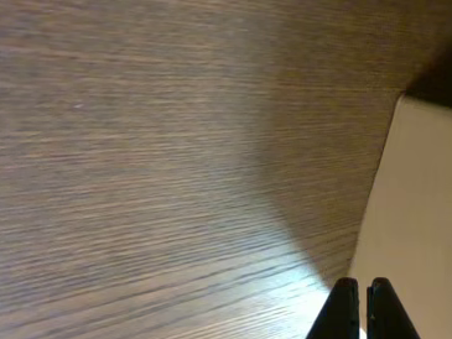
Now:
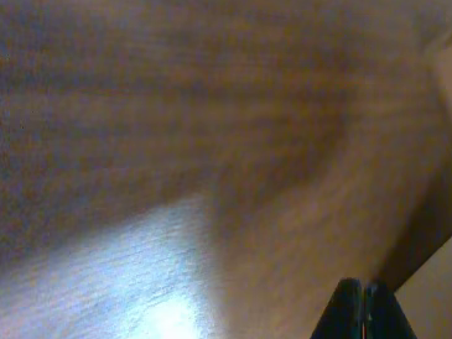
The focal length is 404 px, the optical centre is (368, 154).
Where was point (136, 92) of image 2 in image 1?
out of view
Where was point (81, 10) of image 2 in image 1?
out of view
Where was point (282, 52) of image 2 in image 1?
out of view
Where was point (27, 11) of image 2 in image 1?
out of view
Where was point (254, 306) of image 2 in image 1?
[309, 75]
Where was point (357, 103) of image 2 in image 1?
out of view
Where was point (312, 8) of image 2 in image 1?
out of view
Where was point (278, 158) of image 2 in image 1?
out of view
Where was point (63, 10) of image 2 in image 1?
out of view
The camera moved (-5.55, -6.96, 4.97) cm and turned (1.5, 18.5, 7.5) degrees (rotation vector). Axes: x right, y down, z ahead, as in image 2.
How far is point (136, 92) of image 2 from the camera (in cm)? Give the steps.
Match in image 1: out of view, so can't triangulate
Depth ~ 7.9 cm
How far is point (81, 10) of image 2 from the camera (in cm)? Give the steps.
Match in image 1: out of view, so can't triangulate
Depth ~ 6.8 cm
